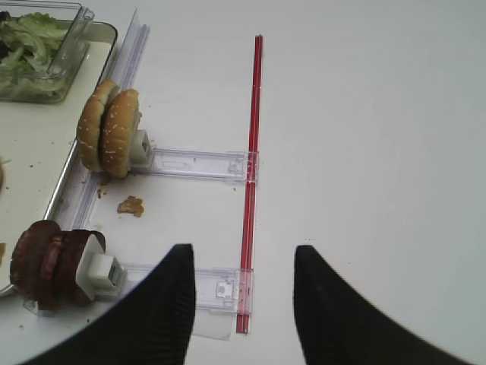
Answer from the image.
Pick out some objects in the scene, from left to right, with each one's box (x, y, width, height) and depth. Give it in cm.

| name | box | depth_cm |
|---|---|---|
| clear plastic container | [0, 0, 94, 103] | 45.4 |
| metal tray | [0, 23, 118, 274] | 41.2 |
| green lettuce | [0, 12, 68, 85] | 44.7 |
| brown burger patty | [10, 221, 51, 79] | 27.0 |
| clear plastic rail | [24, 264, 229, 53] | 33.1 |
| brown burger patty | [38, 232, 27, 78] | 28.0 |
| brown burger patty | [55, 230, 51, 76] | 29.3 |
| sesame burger bun | [77, 80, 42, 92] | 32.4 |
| brown food crumb | [99, 174, 12, 12] | 39.0 |
| sesame burger bun | [100, 89, 41, 89] | 32.7 |
| brown food crumb | [117, 195, 27, 22] | 37.5 |
| red strip | [236, 35, 27, 299] | 35.9 |

